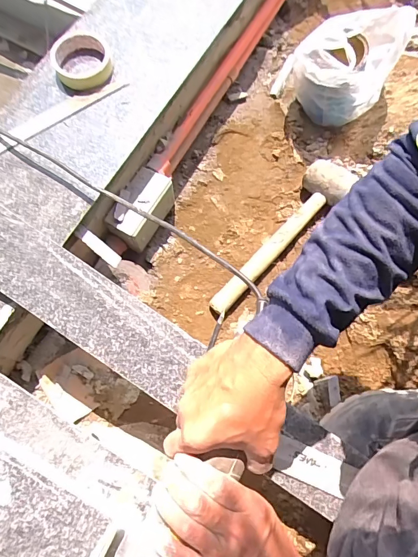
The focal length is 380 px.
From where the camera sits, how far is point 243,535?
0.310 metres

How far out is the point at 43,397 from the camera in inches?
22.77

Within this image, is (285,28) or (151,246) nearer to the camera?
(151,246)

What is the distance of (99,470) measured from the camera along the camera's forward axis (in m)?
0.431

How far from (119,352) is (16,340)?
0.182 m

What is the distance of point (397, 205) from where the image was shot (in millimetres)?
287

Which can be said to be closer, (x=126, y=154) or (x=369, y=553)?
(x=369, y=553)

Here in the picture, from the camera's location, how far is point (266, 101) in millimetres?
769

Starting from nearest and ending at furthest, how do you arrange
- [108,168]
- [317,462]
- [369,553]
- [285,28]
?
1. [369,553]
2. [317,462]
3. [108,168]
4. [285,28]

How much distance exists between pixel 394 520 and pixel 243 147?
0.653m

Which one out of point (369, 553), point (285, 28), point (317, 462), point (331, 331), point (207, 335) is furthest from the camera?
point (285, 28)

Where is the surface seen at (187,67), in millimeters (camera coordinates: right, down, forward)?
(-35, -342, 618)

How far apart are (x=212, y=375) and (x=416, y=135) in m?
0.248

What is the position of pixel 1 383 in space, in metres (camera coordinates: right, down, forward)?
(-0.252, 0.127, 0.464)

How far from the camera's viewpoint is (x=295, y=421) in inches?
18.99

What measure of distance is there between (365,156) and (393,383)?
1.323ft

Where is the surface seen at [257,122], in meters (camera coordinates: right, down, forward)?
(0.095, -0.308, 0.754)

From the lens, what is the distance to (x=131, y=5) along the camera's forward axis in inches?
25.77

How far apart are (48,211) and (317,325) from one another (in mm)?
410

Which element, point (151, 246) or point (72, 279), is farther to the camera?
point (151, 246)

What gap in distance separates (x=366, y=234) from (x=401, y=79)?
65.9cm

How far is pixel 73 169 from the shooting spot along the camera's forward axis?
553 mm

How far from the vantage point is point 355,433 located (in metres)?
0.528
